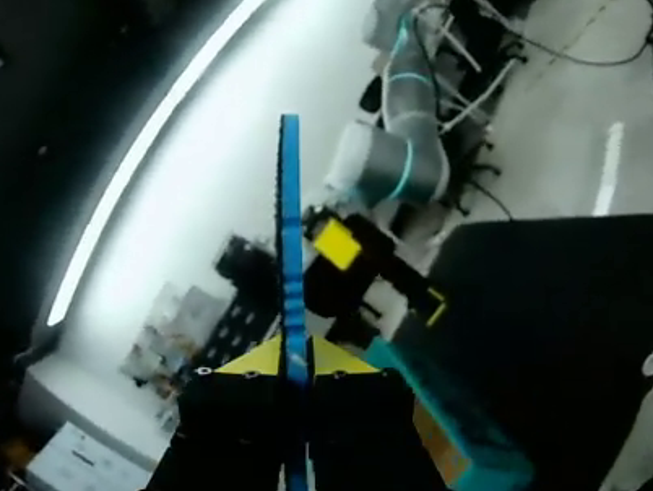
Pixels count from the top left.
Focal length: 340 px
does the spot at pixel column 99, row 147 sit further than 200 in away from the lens no
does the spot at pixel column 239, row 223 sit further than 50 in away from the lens yes
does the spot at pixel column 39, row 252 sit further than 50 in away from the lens yes
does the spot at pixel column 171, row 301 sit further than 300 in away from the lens no
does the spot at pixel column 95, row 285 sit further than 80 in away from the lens yes
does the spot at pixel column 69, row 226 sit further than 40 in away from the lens yes
